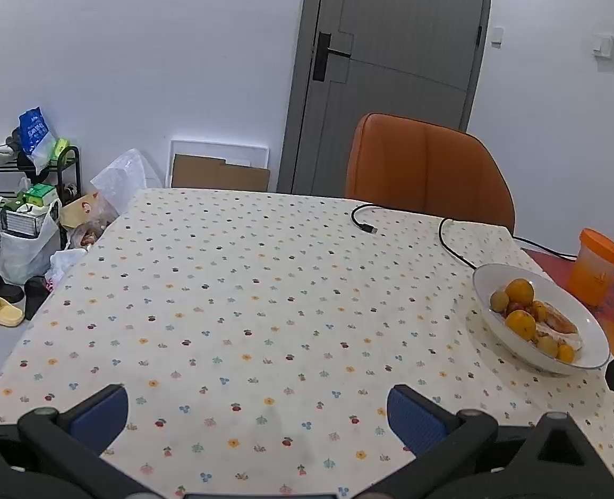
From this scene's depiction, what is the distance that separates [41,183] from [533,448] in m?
2.006

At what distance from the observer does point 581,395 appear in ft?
1.122

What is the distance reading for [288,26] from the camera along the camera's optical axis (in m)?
1.571

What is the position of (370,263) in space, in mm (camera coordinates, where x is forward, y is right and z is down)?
(508, 82, 17)

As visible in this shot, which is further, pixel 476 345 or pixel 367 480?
pixel 476 345

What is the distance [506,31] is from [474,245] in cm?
144.7

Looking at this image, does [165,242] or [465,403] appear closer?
[465,403]

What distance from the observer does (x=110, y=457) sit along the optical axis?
0.204m

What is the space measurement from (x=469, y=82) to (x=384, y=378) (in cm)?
186.4

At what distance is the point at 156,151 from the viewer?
1.750 metres

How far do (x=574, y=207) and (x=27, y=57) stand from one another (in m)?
2.384

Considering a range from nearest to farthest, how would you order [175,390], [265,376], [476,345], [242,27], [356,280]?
[175,390] < [265,376] < [476,345] < [356,280] < [242,27]

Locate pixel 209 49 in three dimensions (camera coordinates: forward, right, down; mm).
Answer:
(1573, -405, -906)

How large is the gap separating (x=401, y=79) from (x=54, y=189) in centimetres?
164.6

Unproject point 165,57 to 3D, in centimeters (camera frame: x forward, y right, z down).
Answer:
(155.6, -60.5, -88.5)

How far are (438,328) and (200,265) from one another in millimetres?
271

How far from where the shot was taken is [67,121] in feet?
5.251

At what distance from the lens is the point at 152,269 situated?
0.408m

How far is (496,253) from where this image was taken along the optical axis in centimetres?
65.0

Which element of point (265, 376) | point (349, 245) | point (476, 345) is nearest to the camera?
point (265, 376)

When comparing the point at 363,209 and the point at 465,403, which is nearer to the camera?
the point at 465,403

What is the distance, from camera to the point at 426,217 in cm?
71.8

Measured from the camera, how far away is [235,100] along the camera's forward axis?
66.97 inches
